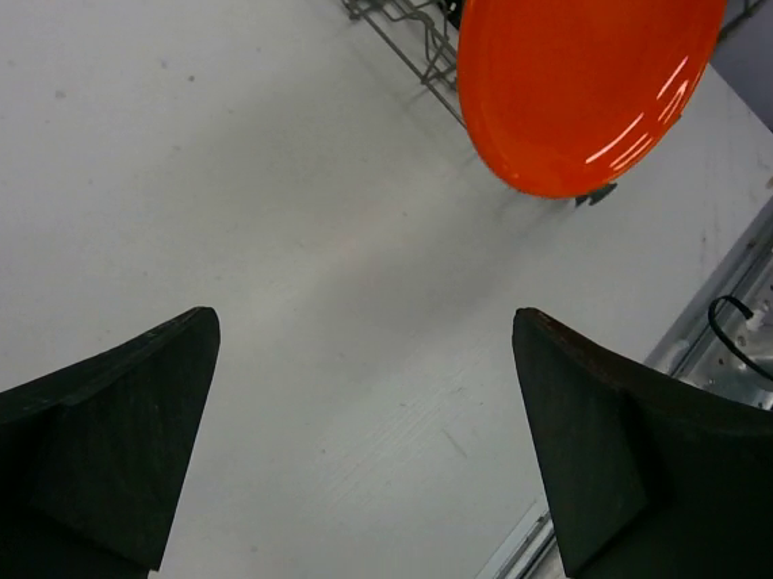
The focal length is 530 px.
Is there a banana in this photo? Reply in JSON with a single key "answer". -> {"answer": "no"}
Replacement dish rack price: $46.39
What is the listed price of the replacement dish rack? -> The replacement dish rack is priced at $46.39.
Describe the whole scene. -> A camera looks down past two dark gripper fingers at a whitish surface with small specks and scratches. A shiny orange plate stands at a metal wire rack near the top right. Along the right side, beyond the edge of the surface, there are metallic parts and a black cable.
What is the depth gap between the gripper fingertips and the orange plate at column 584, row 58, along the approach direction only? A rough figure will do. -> 159 millimetres along the approach axis.
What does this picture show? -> It shows a gripper's two dark fingers above a pale, scuffed surface, with a glossy orange plate by a metal wire rack near the top.
